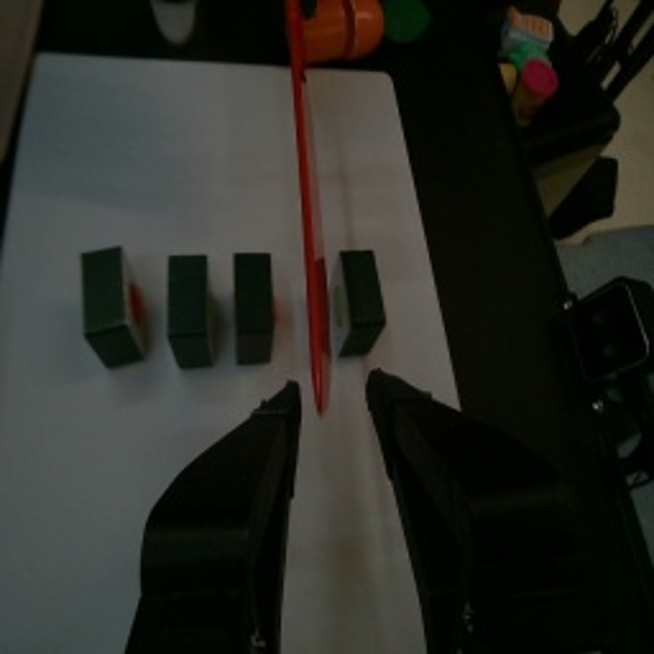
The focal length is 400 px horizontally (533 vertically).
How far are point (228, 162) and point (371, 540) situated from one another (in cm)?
19.0

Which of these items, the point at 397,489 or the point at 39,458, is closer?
the point at 397,489

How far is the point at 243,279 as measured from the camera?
0.627ft

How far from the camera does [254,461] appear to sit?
8.8 cm

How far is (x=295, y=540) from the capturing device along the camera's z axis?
7.69 inches

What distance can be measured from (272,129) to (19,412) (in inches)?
7.48

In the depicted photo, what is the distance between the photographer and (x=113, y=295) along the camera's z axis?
0.183 meters

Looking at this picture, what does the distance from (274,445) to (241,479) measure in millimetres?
14

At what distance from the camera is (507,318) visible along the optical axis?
0.819ft

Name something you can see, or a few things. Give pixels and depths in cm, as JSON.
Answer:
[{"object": "end sushi block", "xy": [364, 297], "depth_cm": 19.9}, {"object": "white board", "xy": [154, 141], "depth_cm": 24.9}]

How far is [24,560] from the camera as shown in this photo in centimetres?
17.7

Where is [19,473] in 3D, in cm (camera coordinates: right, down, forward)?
(-14.7, 5.0, 18.6)

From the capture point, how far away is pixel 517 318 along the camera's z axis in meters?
0.251

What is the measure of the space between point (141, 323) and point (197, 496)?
6.00 inches

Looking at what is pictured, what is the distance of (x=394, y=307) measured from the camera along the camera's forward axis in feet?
0.787

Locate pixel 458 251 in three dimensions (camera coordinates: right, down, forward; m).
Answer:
(0.086, -0.040, 0.258)

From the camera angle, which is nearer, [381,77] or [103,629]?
[103,629]

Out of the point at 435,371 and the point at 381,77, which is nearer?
the point at 435,371
